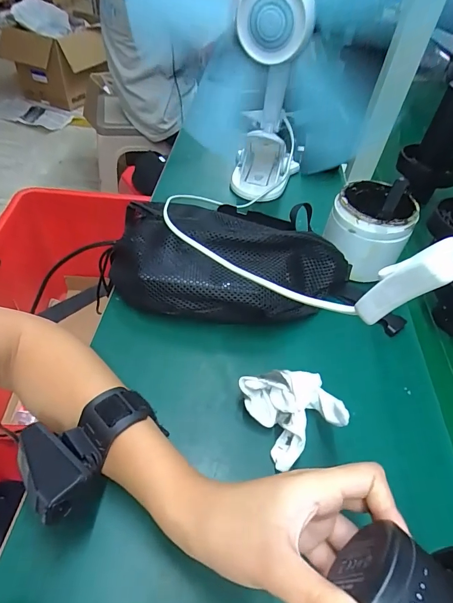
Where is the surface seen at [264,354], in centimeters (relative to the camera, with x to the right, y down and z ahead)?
(3.9, 5.5, 38.2)

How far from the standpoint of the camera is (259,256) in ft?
1.31

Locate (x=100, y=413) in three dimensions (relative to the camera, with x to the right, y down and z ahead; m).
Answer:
(-0.087, 0.077, 0.255)

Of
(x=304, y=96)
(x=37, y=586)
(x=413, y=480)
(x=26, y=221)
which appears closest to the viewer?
(x=37, y=586)

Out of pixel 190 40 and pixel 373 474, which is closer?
pixel 373 474

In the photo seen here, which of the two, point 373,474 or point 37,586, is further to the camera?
point 37,586

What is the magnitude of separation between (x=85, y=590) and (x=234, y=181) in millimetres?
513

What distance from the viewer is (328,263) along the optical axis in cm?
41.7

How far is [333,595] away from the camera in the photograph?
156mm

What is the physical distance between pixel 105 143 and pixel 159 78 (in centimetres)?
31.2

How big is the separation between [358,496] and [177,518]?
0.336ft

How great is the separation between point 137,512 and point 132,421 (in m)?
0.08

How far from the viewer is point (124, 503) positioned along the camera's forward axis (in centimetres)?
27.4

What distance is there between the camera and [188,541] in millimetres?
202

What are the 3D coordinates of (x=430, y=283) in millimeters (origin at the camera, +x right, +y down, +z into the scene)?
(89, -8, 160)

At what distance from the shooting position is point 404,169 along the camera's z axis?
591 millimetres

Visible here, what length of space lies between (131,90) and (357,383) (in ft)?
3.61

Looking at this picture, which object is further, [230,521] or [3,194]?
[3,194]

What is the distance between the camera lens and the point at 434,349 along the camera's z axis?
0.41 meters

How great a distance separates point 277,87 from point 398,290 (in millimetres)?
567

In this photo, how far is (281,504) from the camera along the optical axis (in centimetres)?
19.6

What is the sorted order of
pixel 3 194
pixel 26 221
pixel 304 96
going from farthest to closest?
pixel 3 194
pixel 26 221
pixel 304 96

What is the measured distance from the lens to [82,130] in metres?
1.85
